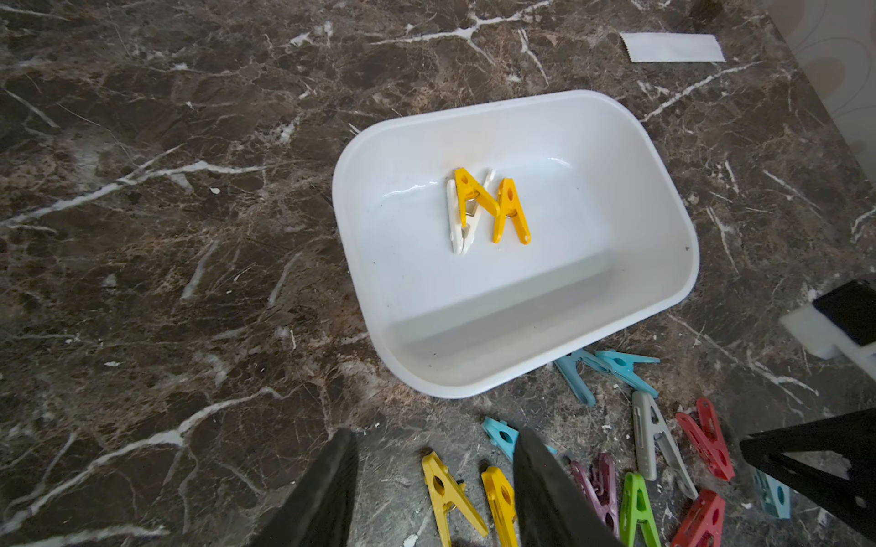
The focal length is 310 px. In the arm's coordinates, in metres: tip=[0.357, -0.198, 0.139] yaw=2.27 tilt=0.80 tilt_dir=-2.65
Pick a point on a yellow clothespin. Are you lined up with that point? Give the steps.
Yellow clothespin: at (445, 492)
Spot straight below the gripper: (395, 409)
Gap right in the image ~ 0.032 m
Gap up in the image ~ -0.045 m
Image right, in the arm's axes = (cos(yaw), sin(yaw)) = (cos(2.27), sin(2.27)) = (-0.644, 0.765)
Image up, in the arm's axes = (-sin(yaw), cos(yaw)) = (-0.765, -0.644)
Move = gap right * image right + gap up * image up = 0.032 * (-0.644, 0.765) + (-0.045) * (-0.765, -0.644) = (0.014, 0.053) m
Target = tip + move = (0.357, -0.198) + (0.014, 0.053) = (0.371, -0.145) m
Length of the move = sqrt(0.014**2 + 0.053**2) = 0.055 m
Lined up (within 0.02 m)? 0.055 >= 0.02, so no
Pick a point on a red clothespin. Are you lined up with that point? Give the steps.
Red clothespin: at (707, 439)
Spot straight below the gripper: (395, 409)
Gap right in the image ~ 0.249 m
Gap up in the image ~ -0.025 m
Image right, in the arm's axes = (cos(yaw), sin(yaw)) = (cos(2.27), sin(2.27)) = (-0.644, 0.765)
Image up, in the arm's axes = (-sin(yaw), cos(yaw)) = (-0.765, -0.644)
Move = gap right * image right + gap up * image up = 0.249 * (-0.644, 0.765) + (-0.025) * (-0.765, -0.644) = (-0.141, 0.207) m
Target = tip + move = (0.357, -0.198) + (-0.141, 0.207) = (0.216, 0.009) m
Length of the move = sqrt((-0.141)**2 + 0.207**2) = 0.250 m
Lined up (within 0.02 m)? 0.250 >= 0.02, so no
